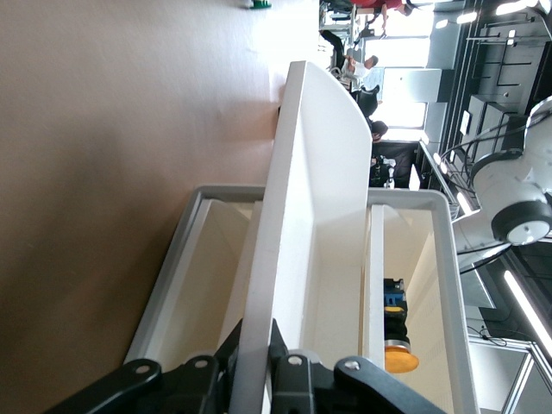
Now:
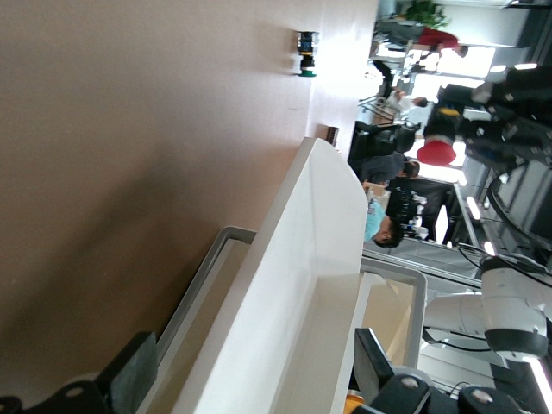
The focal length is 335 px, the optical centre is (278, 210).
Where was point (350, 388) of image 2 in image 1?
[387, 338]
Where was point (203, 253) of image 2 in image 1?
[174, 219]
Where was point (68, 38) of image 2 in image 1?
out of view
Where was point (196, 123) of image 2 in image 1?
[131, 41]
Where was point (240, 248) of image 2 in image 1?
[219, 206]
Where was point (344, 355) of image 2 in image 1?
[371, 302]
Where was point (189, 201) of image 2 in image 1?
[142, 149]
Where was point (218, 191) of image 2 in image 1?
[179, 140]
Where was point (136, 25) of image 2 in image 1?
out of view
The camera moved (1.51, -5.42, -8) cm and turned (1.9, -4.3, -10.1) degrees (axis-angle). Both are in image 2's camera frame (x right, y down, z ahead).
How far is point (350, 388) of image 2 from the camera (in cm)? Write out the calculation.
In image 1: (387, 338)
Lens distortion: small
Corrected for the turn = (387, 338) rotated by (-1.9, 4.3, 10.1) degrees = (391, 375)
Shift in x = 391 - 350 = 41 px
Pixels from centre = 391 - 278 = 113 px
Depth = (focal length * move right - pixels from centre * move ahead) / shift = (335 * 1.51 - 113 * (-8)) / 41 = (505.85 - (-904)) / 41 = 1409.85 / 41 = 34.4 cm
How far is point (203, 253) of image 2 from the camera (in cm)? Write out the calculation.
In image 1: (174, 219)
Lens distortion: small
Corrected for the turn = (174, 219) rotated by (-1.9, 4.3, 10.1) degrees = (200, 214)
Shift in y = 214 - 253 = -39 px
Pixels from centre = 214 - 210 = 4 px
Depth = (focal length * move down - pixels from centre * move ahead) / shift = (335 * (-5.42) - 4 * (-8)) / (-39) = (-1815.7 - (-32)) / (-39) = -1783.7 / (-39) = 45.7 cm
